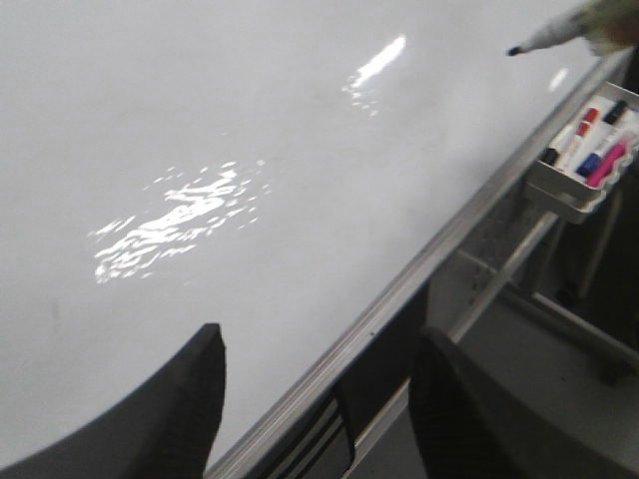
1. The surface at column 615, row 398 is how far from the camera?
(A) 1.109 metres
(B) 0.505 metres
(A) 1.109 metres
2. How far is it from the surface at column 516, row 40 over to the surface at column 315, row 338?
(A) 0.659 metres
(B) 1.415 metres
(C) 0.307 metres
(C) 0.307 metres
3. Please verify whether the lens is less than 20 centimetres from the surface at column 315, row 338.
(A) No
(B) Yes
(A) No
